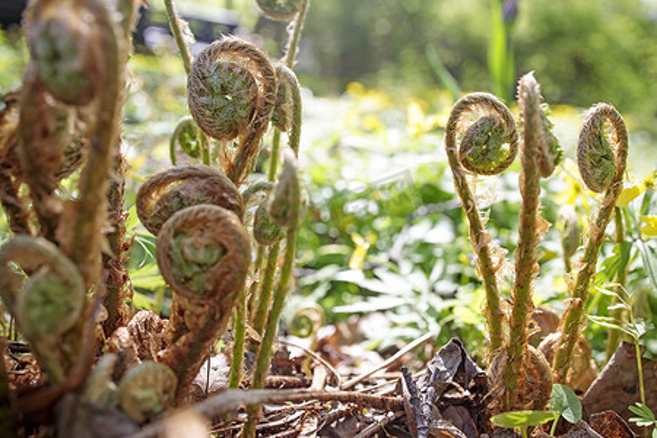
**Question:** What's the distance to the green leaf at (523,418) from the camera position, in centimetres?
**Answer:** Roughly 47 cm.

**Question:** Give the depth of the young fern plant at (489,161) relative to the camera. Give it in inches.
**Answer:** Roughly 19 in.

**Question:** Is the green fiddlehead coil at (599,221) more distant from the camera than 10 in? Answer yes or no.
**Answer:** Yes.

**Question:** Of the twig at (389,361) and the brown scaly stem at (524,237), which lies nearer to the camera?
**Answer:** The brown scaly stem.

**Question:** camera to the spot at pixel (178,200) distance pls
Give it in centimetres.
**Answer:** Roughly 45 cm.

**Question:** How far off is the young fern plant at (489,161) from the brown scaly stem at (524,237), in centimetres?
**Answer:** Roughly 5 cm.

